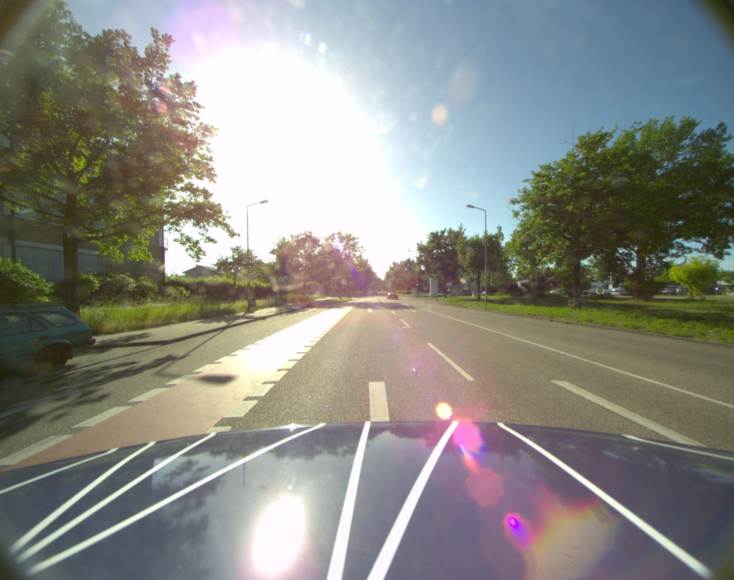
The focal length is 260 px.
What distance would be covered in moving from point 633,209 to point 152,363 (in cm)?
2109

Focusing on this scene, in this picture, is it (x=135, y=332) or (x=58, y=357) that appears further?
(x=135, y=332)

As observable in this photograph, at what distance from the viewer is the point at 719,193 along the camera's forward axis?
50.2 feet

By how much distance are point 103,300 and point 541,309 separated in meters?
29.4

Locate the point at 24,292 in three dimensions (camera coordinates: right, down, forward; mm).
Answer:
(-13902, -27, 10413)

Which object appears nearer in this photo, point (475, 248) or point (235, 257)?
point (235, 257)

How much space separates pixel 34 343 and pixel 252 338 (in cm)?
509

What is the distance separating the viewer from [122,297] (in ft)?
58.6

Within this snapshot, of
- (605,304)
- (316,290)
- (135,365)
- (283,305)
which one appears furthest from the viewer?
(316,290)

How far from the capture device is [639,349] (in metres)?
7.47

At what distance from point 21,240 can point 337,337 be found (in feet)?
66.8

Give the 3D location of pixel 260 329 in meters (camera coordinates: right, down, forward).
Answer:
(-4.98, 1.70, 11.90)

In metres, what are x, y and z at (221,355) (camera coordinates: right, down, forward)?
(-4.09, 1.75, 7.17)

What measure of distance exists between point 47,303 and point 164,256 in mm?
16027

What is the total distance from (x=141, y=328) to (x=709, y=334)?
69.2ft

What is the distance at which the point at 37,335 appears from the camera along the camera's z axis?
17.7 ft

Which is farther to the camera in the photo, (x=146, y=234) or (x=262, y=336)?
(x=146, y=234)

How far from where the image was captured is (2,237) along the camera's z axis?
14164 mm

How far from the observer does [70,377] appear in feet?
18.6

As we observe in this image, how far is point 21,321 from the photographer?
5158 millimetres

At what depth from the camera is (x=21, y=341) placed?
16.7 feet

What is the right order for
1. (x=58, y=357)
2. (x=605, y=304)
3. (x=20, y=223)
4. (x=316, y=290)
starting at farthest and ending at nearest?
1. (x=316, y=290)
2. (x=605, y=304)
3. (x=20, y=223)
4. (x=58, y=357)

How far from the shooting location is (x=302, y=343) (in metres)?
8.42
